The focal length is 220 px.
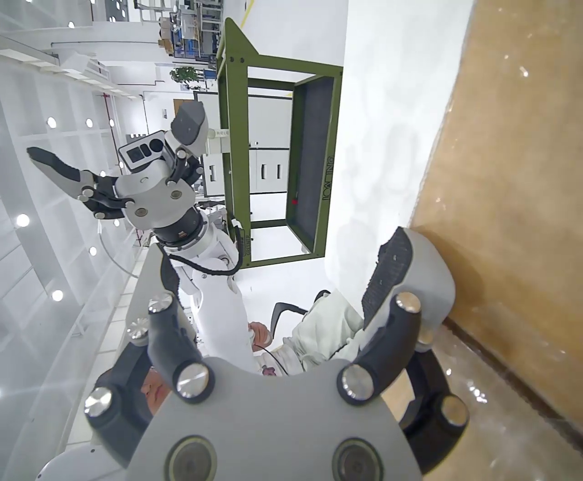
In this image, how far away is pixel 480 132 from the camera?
0.069m

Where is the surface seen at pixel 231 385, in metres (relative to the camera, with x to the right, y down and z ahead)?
(-0.014, 0.042, 0.057)

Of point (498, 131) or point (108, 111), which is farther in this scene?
point (108, 111)

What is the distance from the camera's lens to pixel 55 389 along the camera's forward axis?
137.96 inches

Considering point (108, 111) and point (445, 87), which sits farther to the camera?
point (108, 111)

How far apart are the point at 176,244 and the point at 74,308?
607.2cm

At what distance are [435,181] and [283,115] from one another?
1610mm

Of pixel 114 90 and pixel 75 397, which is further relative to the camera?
pixel 114 90

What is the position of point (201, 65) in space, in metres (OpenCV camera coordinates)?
(-1.808, -3.696, 4.632)

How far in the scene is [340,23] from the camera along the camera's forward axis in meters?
1.166

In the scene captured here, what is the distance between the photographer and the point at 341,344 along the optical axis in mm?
671

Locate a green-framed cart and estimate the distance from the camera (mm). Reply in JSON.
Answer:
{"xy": [238, 176], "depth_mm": 613}

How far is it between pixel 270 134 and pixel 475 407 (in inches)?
66.06

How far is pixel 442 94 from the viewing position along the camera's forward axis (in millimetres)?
216

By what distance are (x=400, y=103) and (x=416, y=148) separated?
0.206 feet

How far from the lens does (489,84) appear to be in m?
0.063

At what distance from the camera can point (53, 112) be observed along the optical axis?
157.17 inches

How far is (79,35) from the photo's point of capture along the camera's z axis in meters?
3.740
